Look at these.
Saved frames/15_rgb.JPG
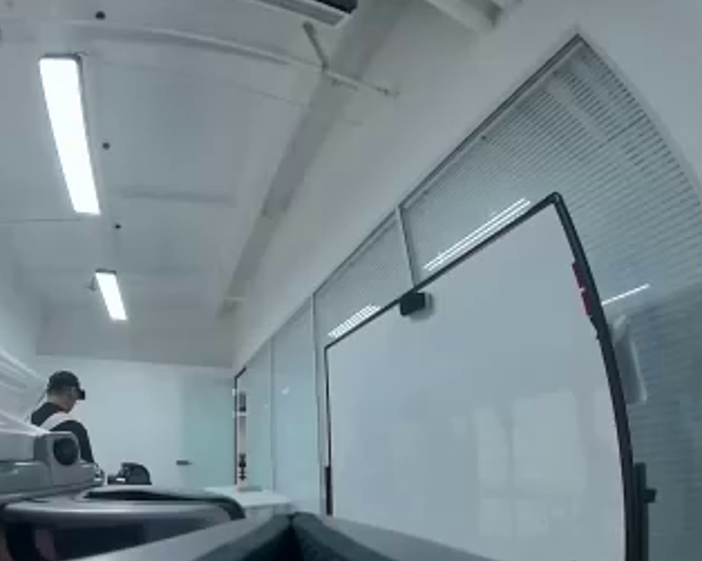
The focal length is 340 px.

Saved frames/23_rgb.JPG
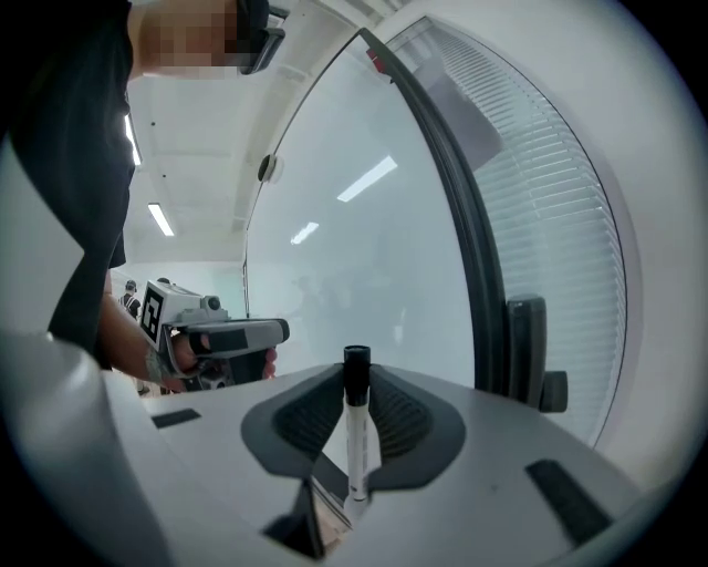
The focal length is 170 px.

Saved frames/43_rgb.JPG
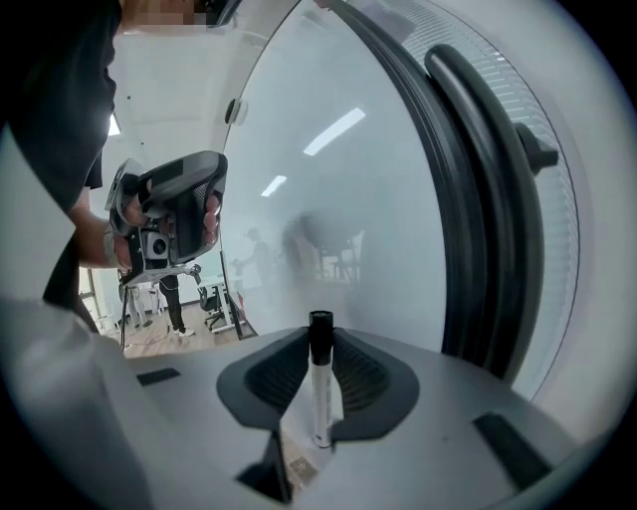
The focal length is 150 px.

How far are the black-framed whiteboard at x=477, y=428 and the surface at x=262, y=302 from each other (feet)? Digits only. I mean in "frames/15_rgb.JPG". 10.9
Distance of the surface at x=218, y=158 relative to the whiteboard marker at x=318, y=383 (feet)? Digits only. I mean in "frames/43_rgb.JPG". 0.7
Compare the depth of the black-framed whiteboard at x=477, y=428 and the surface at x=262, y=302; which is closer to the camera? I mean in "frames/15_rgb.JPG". black-framed whiteboard at x=477, y=428
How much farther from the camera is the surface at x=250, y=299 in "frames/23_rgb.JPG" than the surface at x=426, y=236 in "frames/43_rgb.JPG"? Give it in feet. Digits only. 2.7
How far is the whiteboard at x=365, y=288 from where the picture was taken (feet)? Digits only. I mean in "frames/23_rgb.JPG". 0.6
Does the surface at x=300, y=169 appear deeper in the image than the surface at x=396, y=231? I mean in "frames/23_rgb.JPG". yep
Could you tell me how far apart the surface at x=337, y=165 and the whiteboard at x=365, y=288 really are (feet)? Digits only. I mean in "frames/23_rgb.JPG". 0.6
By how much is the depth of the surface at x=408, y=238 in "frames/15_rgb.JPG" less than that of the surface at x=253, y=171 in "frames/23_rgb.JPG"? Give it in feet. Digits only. 1.9
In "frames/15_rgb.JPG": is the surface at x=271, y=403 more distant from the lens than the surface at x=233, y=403 nope
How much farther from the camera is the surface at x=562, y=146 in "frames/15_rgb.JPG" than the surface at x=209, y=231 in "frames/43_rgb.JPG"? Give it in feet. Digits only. 3.2
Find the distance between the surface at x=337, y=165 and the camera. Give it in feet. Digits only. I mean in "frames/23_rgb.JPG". 0.7
